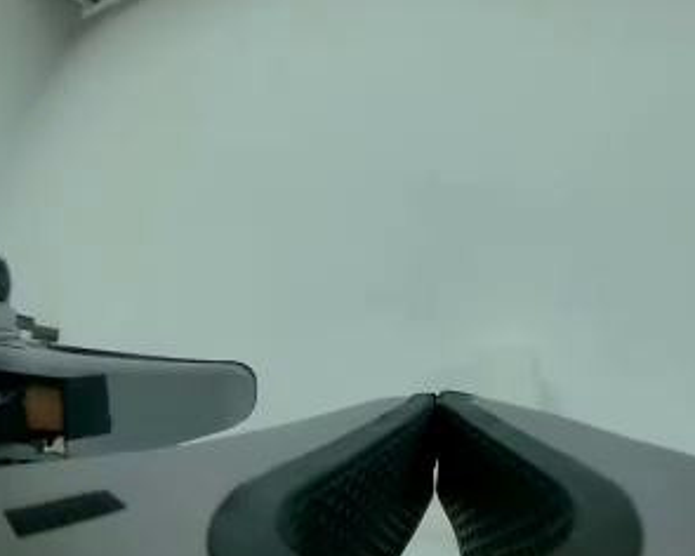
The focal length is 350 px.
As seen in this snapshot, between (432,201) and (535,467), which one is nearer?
(535,467)

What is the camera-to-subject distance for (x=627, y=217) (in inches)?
16.56

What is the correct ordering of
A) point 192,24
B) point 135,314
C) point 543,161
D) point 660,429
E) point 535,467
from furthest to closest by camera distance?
point 192,24 > point 135,314 > point 543,161 > point 660,429 > point 535,467

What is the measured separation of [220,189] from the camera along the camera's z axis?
759 millimetres

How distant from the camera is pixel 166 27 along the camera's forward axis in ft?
3.790

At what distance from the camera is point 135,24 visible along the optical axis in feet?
4.280

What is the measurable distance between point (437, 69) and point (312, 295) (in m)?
0.503

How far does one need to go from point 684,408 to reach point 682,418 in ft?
0.045

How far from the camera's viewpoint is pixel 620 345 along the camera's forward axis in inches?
15.65

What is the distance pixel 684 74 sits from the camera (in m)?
0.419

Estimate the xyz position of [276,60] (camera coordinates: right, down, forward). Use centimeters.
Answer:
(-20.4, -53.9, 81.7)

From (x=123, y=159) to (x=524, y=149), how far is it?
1055 millimetres

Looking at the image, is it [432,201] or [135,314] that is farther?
[135,314]

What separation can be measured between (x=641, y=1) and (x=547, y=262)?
0.725 m

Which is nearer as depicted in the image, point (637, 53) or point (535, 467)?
point (535, 467)

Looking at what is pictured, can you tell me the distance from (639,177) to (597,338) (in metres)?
0.273

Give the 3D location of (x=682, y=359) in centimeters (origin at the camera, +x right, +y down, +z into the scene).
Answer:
(44.4, 13.6, 35.6)

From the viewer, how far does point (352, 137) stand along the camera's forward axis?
2.148ft

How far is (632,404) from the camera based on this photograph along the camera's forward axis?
1.242 feet

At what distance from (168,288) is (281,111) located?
1.461 feet

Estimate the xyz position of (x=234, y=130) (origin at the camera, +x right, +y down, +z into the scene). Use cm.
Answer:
(-27.4, -33.0, 79.4)

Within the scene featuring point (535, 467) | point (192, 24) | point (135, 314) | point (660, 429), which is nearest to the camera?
point (535, 467)

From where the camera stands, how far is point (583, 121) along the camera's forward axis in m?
0.481
